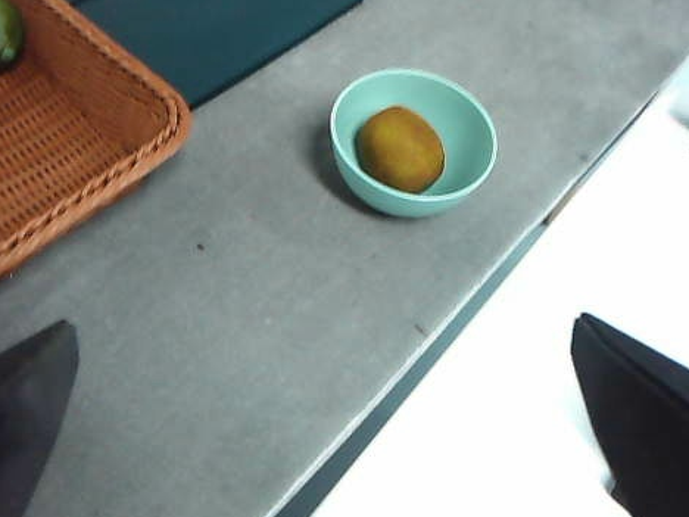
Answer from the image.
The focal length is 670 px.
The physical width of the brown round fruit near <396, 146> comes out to 6.7 cm.
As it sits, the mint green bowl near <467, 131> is 5.0 cm tall.
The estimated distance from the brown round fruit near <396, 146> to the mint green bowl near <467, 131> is 6.2 cm.
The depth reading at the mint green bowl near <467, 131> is 50.4 cm.
